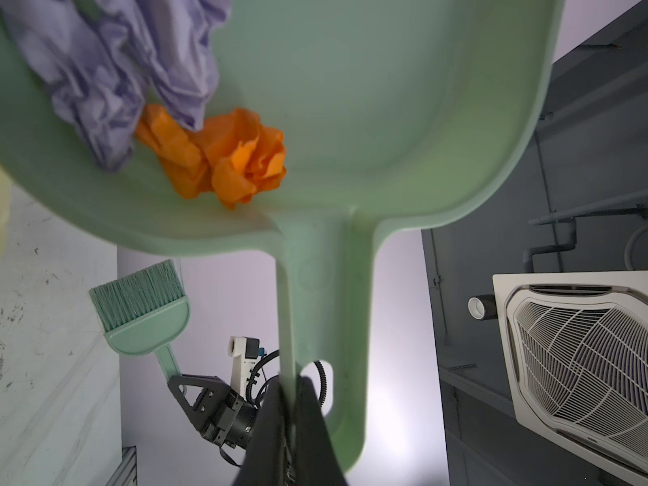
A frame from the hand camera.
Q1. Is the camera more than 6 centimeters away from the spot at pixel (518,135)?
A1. yes

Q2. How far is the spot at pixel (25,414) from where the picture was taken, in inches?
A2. approx. 14.6 inches

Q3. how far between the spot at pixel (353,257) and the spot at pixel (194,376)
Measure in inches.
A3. approx. 17.6 inches

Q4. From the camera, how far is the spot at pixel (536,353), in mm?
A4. approx. 1829 millimeters

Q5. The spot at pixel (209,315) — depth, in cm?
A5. approx. 79.6 centimeters

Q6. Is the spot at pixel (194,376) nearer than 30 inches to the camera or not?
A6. yes

